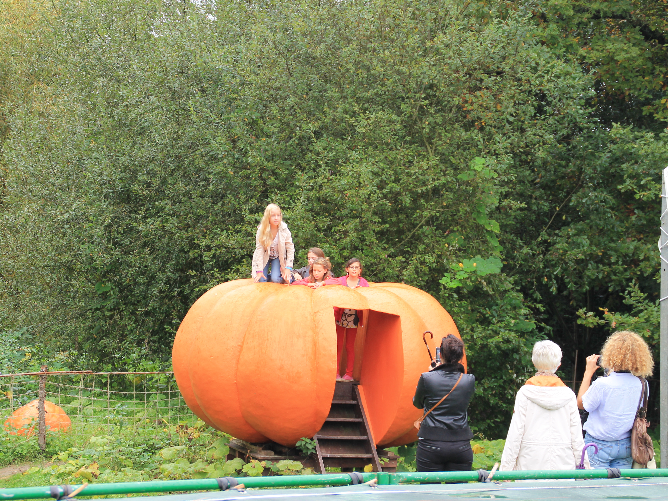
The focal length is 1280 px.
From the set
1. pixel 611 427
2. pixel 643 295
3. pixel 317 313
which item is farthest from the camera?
pixel 643 295

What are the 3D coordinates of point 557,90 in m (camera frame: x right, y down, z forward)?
(3.41, -2.45, 19.58)

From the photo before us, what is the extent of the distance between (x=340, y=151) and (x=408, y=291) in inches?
199

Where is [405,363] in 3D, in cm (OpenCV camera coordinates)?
(65, 103, 1165)

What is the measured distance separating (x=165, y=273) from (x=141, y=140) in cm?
218

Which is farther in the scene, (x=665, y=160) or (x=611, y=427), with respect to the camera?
(x=665, y=160)

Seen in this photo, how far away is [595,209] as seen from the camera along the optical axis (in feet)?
70.2

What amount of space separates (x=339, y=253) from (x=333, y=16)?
13.2ft

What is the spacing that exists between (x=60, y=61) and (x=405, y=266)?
10.8m

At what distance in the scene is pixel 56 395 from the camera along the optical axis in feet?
69.0

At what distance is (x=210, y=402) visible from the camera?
39.1 ft

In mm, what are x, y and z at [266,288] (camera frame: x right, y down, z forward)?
(-655, 367, 12487)

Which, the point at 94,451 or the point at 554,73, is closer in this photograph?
the point at 94,451

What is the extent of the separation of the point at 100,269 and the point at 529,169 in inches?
304

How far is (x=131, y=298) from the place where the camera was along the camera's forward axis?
20.8 metres

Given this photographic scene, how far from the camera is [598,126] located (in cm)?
2243

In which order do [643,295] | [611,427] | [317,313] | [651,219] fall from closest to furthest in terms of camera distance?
[611,427] < [317,313] < [643,295] < [651,219]

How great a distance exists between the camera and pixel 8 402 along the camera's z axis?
19.8 meters

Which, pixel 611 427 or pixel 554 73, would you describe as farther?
pixel 554 73

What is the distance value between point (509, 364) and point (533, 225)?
198 inches

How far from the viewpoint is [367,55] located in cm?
1832

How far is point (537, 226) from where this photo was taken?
2374 centimetres

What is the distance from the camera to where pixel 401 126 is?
17.7m
